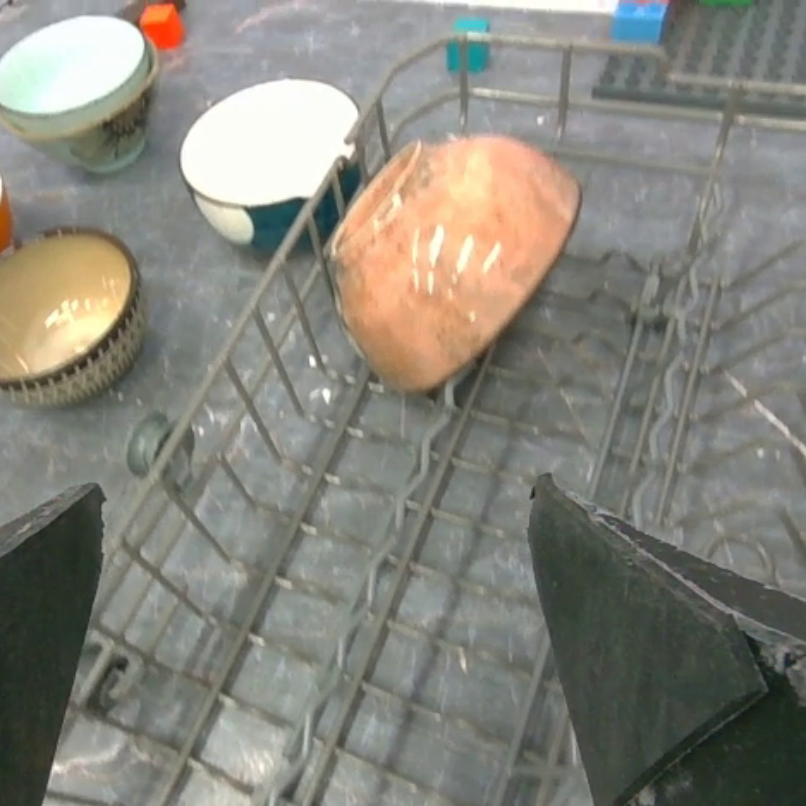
the dish rack at pixel (x=318, y=686) less than 37 centimetres from the end effector fingertips
[1] No [2] Yes

2

